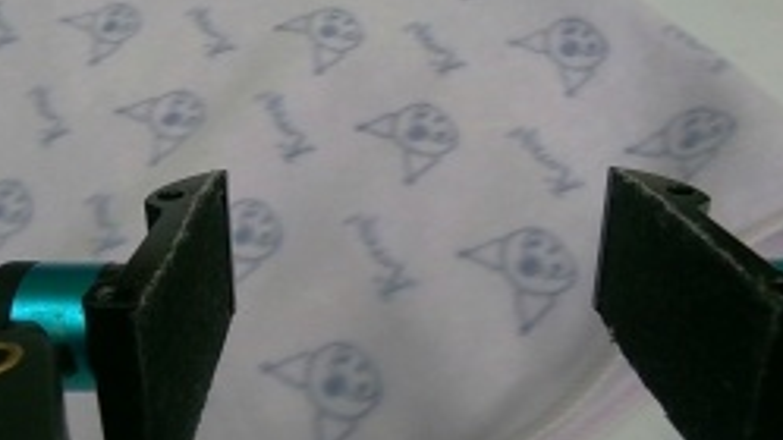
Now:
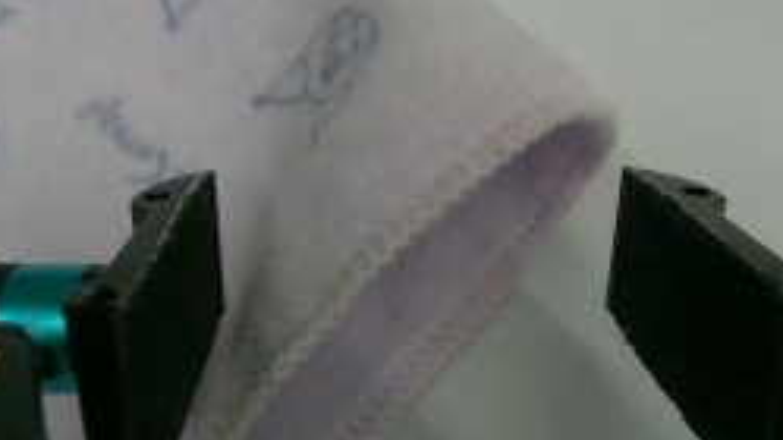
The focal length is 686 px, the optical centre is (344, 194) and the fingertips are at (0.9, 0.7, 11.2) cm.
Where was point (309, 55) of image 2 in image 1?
[669, 130]
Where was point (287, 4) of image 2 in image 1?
[651, 97]
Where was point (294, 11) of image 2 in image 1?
[656, 102]
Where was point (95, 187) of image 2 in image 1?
[521, 178]
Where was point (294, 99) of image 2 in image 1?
[658, 153]
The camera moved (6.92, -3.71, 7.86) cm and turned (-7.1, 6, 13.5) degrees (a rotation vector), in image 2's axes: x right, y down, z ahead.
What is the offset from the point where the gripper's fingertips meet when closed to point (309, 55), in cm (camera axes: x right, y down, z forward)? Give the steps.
Same point in image 1: (669, 130)
Lens distortion: small
With the camera's turn undone = (669, 130) rotated by (7.1, -6, -13.5) degrees = (559, -17)
Disparity in x = 559 − 309 = 250 px
Pixels from centre = 559 − 344 = 215 px
Depth = (focal length × move right − pixels from centre × move ahead) ÷ disparity = (686 × 6.92 − 215 × 7.86) ÷ 250 = (4747.12 − 1689.9) ÷ 250 = 3057.22 ÷ 250 = 12.2 cm
Right of the camera = (x − centre x) × depth ÷ focal length = (309 − 344) × 12.2 ÷ 686 = -0.6 cm
Down from the camera = (y − centre y) × depth ÷ focal length = (55 − 194) × 12.2 ÷ 686 = -2.5 cm
From the fingertips = (right, down, depth) − fingertips = (-0.6, -2.5, 12.2) − (0.9, 0.7, 11.2) = (-1.5, -3.2, 1.0) cm
Would closing now pinch that exact spot? no
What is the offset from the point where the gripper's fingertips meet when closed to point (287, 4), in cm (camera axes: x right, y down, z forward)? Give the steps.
Same point in image 1: (651, 97)
Lens distortion: small
With the camera's turn undone = (651, 97) rotated by (7.1, -6, -13.5) degrees = (537, -47)
Disparity in x = 537 − 287 = 250 px
Pixels from centre = 537 − 344 = 193 px
Depth = (focal length × move right − pixels from centre × move ahead) ÷ disparity = (686 × 6.92 − 193 × 7.86) ÷ 250 = (4747.12 − 1516.98) ÷ 250 = 3230.14 ÷ 250 = 12.9 cm
Right of the camera = (x − centre x) × depth ÷ focal length = (287 − 344) × 12.9 ÷ 686 = -1.1 cm
Down from the camera = (y − centre y) × depth ÷ focal length = (4 − 194) × 12.9 ÷ 686 = -3.6 cm
From the fingertips = (right, down, depth) − fingertips = (-1.1, -3.6, 12.9) − (0.9, 0.7, 11.2) = (-2.0, -4.3, 1.7) cm
Would closing now pinch that exact spot? no
